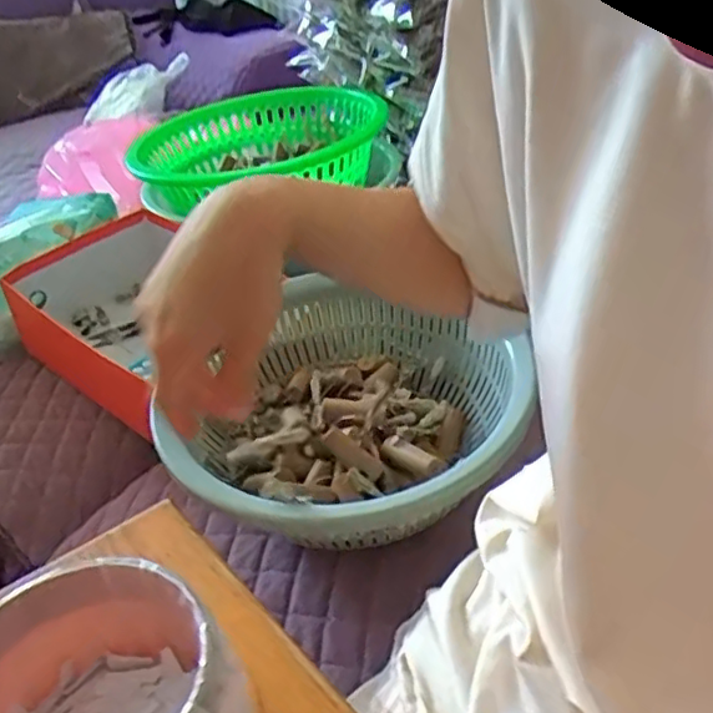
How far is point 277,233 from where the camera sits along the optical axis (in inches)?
13.50

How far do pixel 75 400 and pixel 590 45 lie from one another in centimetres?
65.2

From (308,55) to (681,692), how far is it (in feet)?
2.969

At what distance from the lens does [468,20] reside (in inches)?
11.11

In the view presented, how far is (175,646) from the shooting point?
1.186 ft

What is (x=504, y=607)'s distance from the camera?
1.259 feet

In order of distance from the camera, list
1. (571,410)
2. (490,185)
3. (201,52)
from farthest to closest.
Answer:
(201,52)
(490,185)
(571,410)

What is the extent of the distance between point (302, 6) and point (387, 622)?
0.772 metres

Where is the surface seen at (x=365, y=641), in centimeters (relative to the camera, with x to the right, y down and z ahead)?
(0.6, 19.7, 51.0)

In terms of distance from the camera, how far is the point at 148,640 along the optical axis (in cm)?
36.3

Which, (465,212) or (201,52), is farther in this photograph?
(201,52)

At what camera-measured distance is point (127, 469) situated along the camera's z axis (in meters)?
0.727

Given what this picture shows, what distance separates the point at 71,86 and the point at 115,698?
4.970ft

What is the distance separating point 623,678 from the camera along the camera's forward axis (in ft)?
0.897

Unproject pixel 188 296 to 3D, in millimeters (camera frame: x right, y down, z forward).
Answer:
(-77, -28, 336)

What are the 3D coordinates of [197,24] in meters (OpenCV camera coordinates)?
(-0.369, -0.771, 1.704)

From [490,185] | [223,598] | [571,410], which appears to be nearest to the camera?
[571,410]

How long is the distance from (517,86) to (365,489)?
32.5cm

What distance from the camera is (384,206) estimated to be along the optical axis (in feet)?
1.272

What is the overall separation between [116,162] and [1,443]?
48.4 centimetres

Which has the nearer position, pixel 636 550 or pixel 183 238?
pixel 636 550

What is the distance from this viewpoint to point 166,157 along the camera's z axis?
3.114 feet

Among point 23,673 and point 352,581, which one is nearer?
point 23,673
